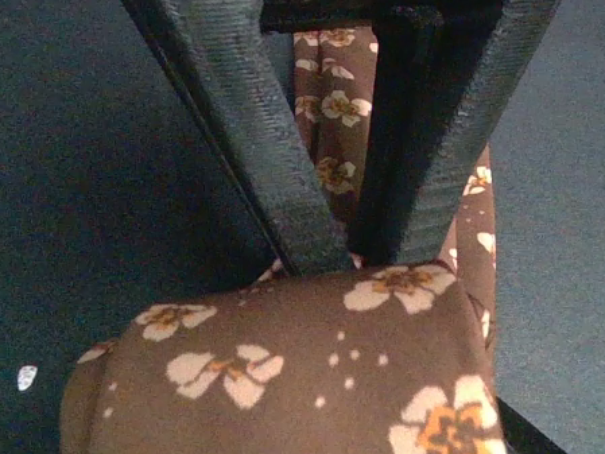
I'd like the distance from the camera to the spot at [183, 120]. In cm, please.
13.3 centimetres
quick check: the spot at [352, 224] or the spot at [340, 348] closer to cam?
The spot at [340, 348]
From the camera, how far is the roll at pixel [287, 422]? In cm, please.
5.7 centimetres
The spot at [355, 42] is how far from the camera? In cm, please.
13.8 centimetres
